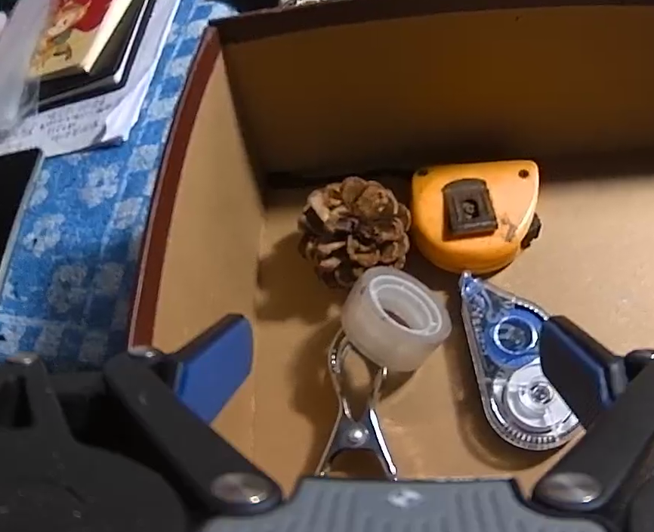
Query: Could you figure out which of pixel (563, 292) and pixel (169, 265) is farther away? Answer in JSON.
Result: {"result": "pixel (563, 292)"}
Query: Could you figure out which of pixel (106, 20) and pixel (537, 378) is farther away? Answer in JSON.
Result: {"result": "pixel (106, 20)"}
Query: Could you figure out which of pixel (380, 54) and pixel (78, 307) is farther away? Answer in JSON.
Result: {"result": "pixel (78, 307)"}
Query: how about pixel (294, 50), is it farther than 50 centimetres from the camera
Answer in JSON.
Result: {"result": false}
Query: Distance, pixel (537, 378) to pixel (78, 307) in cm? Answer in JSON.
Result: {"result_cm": 24.9}
